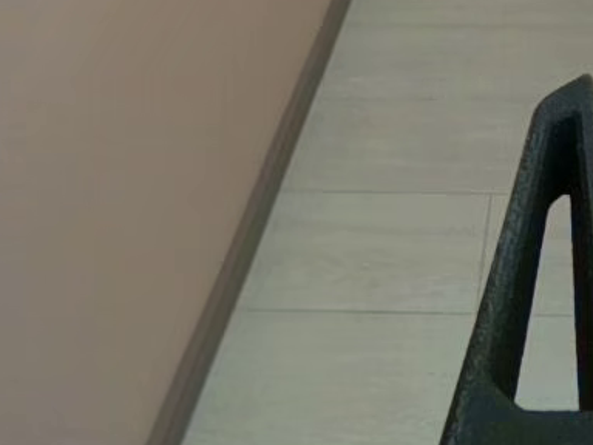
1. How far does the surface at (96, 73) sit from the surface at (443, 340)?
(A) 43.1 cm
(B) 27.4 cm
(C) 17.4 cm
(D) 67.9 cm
A
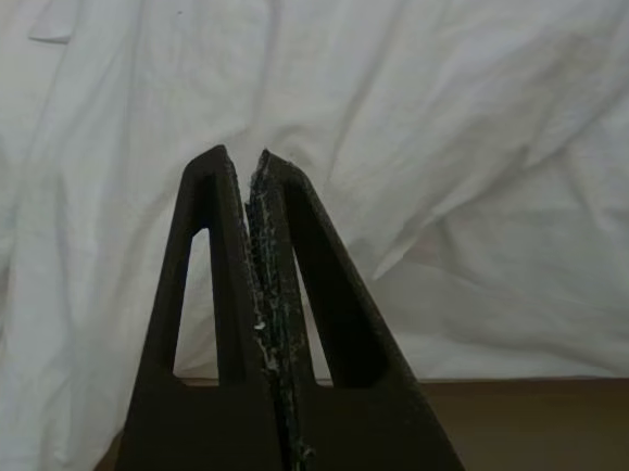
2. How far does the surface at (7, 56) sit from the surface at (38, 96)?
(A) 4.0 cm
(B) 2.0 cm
A
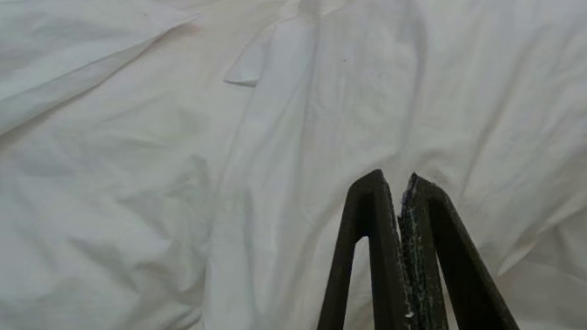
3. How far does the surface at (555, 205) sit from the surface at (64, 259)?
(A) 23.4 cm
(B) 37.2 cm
B
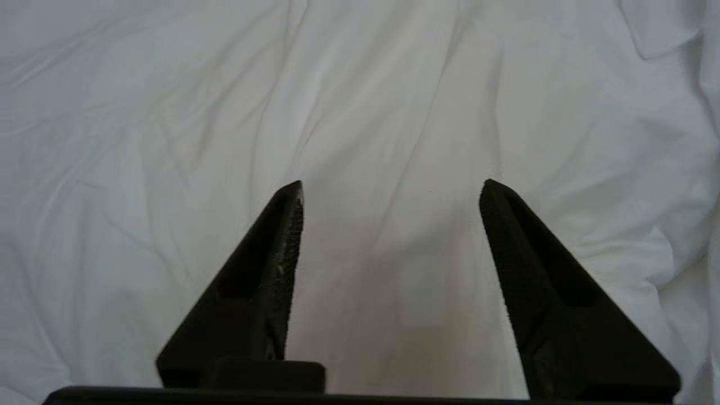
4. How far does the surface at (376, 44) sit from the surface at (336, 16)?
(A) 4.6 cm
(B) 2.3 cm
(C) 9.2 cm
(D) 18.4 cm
B
